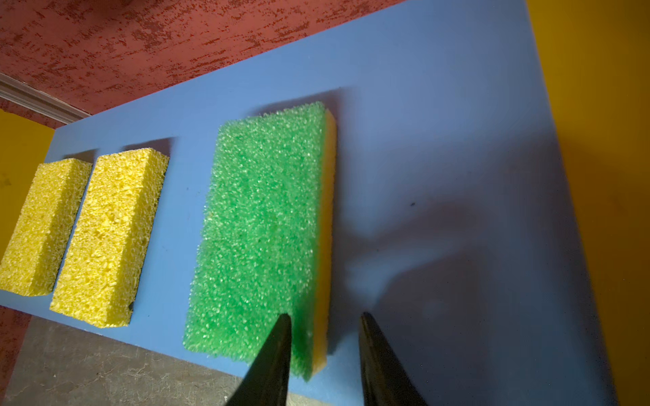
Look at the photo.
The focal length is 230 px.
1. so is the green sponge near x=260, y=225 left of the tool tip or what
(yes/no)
yes
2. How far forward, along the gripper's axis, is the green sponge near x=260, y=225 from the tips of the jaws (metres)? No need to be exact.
Looks like 0.04 metres.
